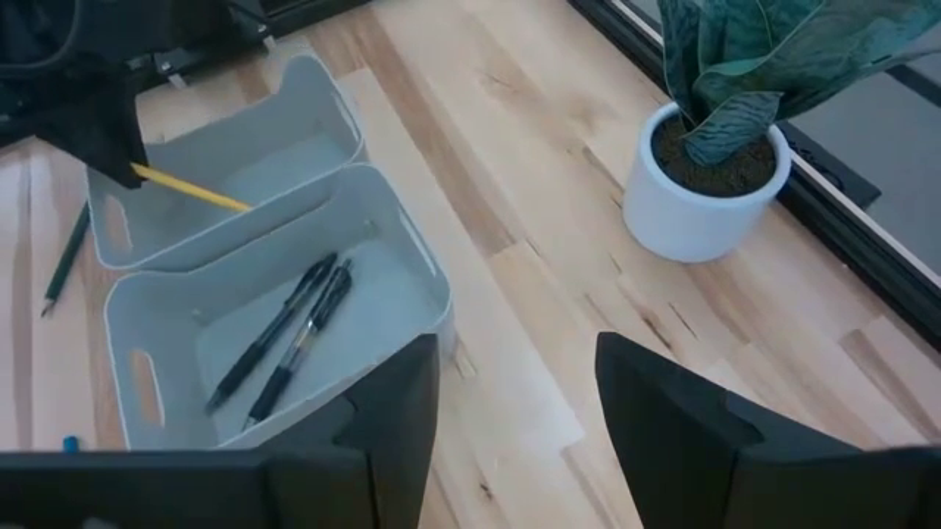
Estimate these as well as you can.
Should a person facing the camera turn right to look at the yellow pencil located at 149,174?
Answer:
Yes
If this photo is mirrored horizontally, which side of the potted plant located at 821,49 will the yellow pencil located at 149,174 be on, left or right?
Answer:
Right
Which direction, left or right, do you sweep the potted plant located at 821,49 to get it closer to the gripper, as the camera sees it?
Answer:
Left
